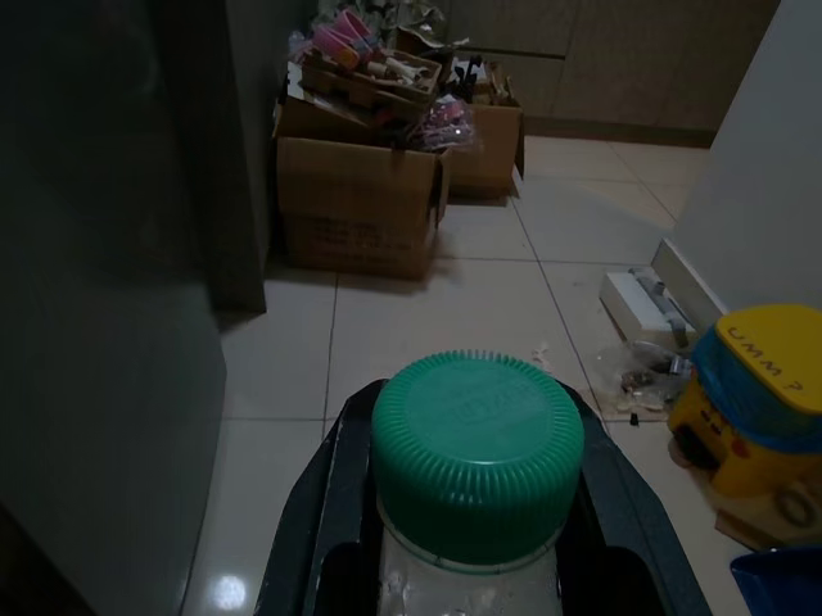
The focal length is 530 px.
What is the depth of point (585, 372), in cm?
110.5
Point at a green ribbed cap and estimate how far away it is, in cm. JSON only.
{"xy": [478, 436], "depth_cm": 6.4}
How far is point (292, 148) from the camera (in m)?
1.078
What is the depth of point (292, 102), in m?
1.062
